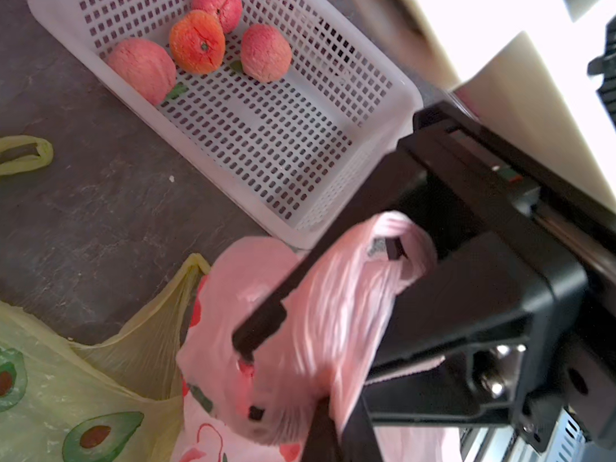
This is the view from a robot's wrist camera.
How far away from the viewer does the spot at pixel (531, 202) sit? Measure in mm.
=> ~103 mm
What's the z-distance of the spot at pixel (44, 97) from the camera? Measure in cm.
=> ~42.3 cm
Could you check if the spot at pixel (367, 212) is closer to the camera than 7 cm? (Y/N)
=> N
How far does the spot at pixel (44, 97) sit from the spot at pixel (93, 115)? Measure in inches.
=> ~1.9 in
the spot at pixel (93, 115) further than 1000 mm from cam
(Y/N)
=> N
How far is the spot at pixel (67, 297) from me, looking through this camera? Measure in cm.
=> ~37.3 cm
